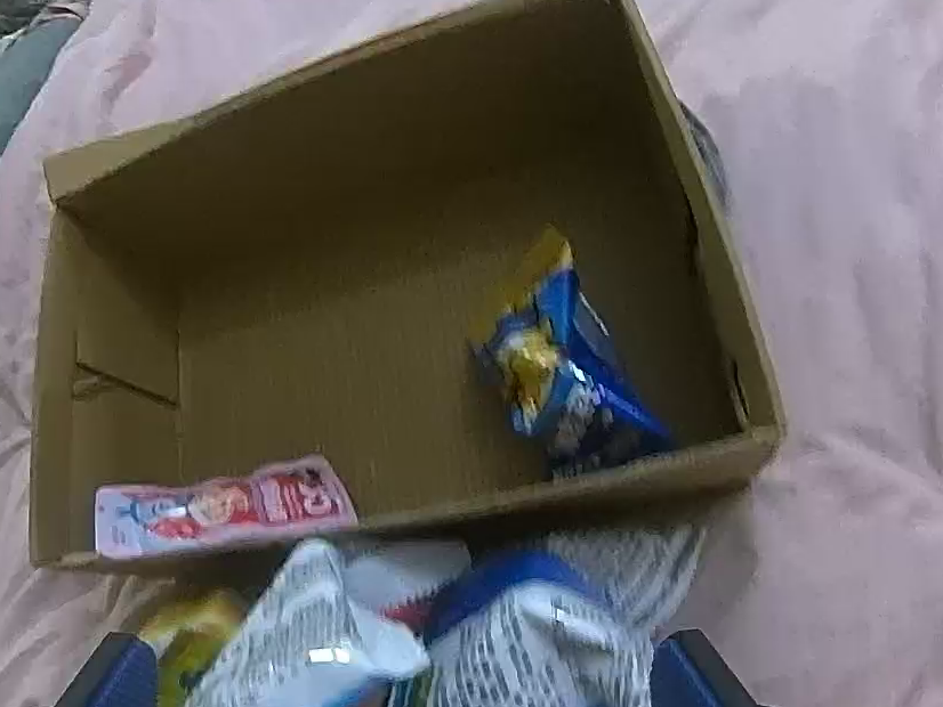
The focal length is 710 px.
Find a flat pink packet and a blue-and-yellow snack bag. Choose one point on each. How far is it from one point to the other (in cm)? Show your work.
Flat pink packet: at (220, 509), depth ≈ 28.3 cm
Blue-and-yellow snack bag: at (564, 375), depth ≈ 23.5 cm
Gap across the image ≈ 13.9 cm
Depth gap = 28.3 - 23.5 = 4.8 cm
Distance = sqrt(gap across the image^2 + depth gap^2) = sqrt(13.9^2 + 4.8^2) = 14.7 cm
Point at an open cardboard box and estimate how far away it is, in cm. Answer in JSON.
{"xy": [113, 330], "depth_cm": 32.9}
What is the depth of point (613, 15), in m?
0.222
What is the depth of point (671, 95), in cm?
19.7
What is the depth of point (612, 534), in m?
0.222
